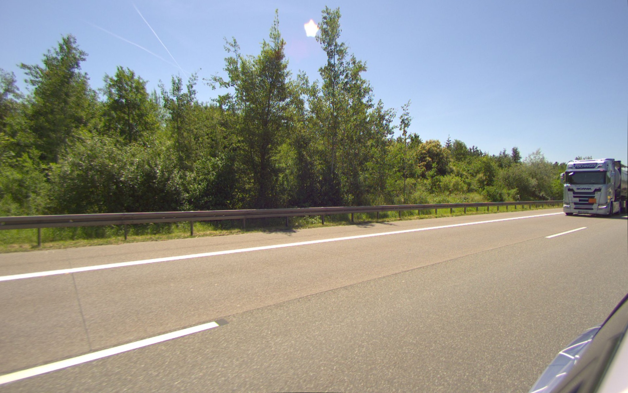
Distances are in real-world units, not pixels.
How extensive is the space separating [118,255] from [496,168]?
54456 millimetres

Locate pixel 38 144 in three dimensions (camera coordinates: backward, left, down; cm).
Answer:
(-1554, 1299, -219)

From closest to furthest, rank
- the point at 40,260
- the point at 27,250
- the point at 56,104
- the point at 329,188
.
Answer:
the point at 40,260, the point at 27,250, the point at 56,104, the point at 329,188

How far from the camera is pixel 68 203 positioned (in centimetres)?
1166

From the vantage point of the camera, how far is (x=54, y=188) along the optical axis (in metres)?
11.8

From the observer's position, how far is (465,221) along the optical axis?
16653 millimetres

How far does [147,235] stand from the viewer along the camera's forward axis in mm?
11571

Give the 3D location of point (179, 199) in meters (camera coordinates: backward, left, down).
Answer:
(-13.80, 5.53, 0.27)

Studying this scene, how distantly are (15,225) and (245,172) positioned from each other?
8.84 m

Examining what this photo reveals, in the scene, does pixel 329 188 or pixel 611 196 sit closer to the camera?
pixel 329 188

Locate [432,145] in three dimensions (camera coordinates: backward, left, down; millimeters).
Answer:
(-48338, -18278, -6697)

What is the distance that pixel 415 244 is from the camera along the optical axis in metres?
9.34

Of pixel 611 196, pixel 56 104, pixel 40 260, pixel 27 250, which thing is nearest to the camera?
pixel 40 260

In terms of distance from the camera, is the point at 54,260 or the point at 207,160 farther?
the point at 207,160

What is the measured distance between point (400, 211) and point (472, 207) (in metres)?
12.7

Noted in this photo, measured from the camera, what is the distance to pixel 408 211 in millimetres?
22189

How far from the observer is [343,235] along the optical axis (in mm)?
11016

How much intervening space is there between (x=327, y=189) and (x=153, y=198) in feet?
30.9

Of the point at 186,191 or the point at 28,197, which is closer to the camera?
the point at 28,197

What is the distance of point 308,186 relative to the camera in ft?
63.8

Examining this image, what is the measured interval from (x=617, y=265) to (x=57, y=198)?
1589cm

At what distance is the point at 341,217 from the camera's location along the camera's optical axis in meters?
18.3

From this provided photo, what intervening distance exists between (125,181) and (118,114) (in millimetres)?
13338
